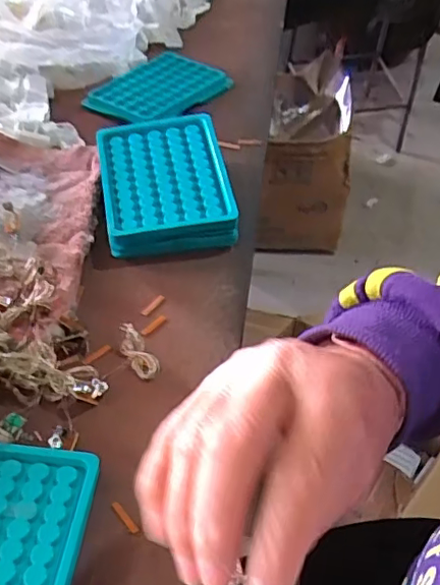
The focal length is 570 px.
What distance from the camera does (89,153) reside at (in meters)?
0.538

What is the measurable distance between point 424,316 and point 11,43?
0.438 meters

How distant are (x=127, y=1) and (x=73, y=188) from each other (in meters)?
0.227

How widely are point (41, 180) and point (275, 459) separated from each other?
1.330 feet

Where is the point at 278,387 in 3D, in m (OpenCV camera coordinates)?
(0.019, 0.032, 0.184)

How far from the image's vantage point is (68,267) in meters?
0.424

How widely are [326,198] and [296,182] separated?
0.096 metres

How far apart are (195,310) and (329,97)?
133.4 centimetres

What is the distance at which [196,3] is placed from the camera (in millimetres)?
781

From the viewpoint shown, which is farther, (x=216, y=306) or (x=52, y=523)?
(x=216, y=306)

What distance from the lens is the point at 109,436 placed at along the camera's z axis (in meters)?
0.330

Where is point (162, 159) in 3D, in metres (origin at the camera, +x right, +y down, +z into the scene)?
(-0.047, -0.098, 0.498)

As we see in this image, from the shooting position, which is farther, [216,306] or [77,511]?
[216,306]

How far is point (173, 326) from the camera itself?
40.3 centimetres

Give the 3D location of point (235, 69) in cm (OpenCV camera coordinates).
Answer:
(1.5, -23.1, 71.6)

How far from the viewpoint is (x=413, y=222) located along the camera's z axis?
1.806 metres

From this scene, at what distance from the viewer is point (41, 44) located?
0.555 meters

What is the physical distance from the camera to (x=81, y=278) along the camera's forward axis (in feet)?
1.405

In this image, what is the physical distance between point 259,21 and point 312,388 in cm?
68.8

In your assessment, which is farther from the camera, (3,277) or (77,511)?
(3,277)

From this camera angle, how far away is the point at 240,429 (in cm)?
16.8
